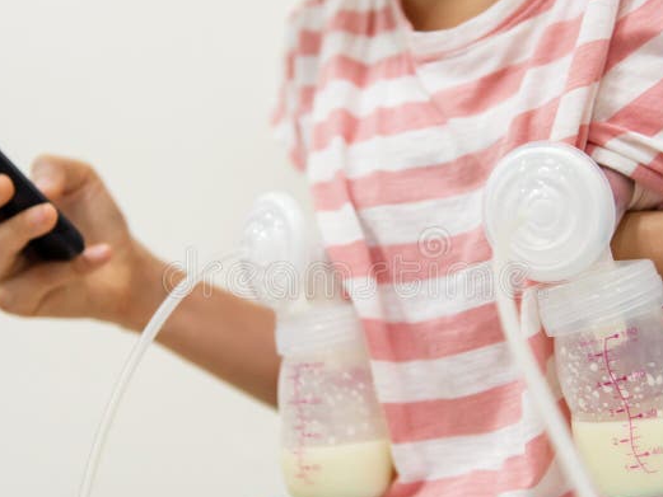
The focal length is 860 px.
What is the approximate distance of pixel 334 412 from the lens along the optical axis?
53 centimetres

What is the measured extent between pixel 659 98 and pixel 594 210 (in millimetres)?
111

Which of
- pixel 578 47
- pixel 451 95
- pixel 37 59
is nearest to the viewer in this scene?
pixel 578 47

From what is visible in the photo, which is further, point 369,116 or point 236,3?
point 236,3

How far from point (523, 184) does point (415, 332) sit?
168 mm

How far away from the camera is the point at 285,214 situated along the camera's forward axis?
0.52 m

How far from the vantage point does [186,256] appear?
856 millimetres

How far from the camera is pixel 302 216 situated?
0.53 metres

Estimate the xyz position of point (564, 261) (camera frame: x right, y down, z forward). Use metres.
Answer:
(0.11, 0.01, 0.39)

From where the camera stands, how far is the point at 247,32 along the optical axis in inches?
34.6

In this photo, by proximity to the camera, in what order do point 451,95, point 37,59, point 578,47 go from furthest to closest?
point 37,59, point 451,95, point 578,47

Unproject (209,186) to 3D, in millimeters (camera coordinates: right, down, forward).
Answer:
(-123, -63, 873)

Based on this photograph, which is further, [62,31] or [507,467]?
[62,31]

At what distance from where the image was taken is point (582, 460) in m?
0.43

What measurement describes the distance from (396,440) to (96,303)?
0.26 metres

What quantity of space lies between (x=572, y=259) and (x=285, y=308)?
0.67ft

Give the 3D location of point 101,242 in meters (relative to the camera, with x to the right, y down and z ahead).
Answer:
(-0.17, 0.00, 0.65)

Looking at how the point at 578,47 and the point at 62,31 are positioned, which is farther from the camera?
the point at 62,31

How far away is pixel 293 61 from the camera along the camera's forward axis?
2.32 feet

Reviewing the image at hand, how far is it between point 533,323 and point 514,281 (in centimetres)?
3

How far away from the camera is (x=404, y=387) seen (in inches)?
20.9

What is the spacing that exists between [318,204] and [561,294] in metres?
0.22

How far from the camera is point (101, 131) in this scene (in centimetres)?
85
